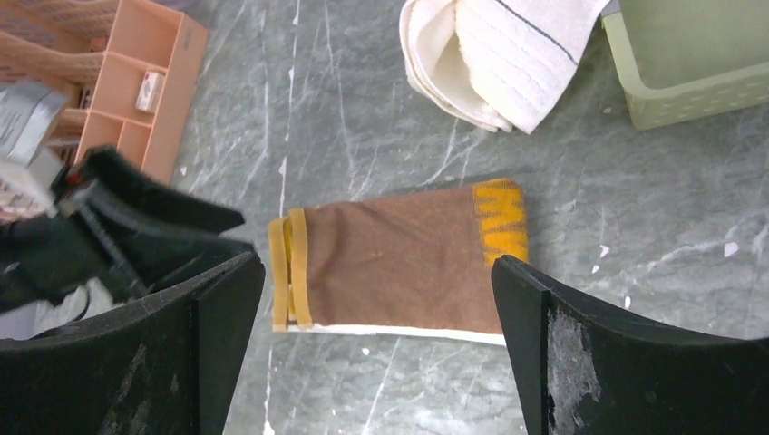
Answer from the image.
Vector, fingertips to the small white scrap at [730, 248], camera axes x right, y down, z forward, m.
(0.242, 0.004, 0.122)
